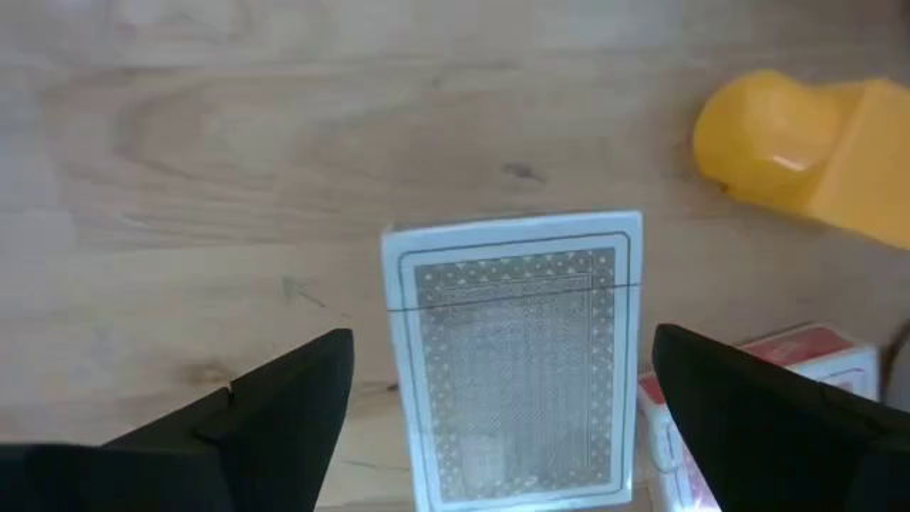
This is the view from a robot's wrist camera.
**Question:** Suppose a robot must pull the yellow brick at pixel (x=796, y=142), not push it, so it ends up further off-centre in the image. Which side of the yellow brick at pixel (x=796, y=142) should the gripper hold, left or right?
**Answer:** right

**Question:** Which vertical rule-of-thirds line is the yellow brick at pixel (x=796, y=142) nearer to: left or right?
**Answer:** right

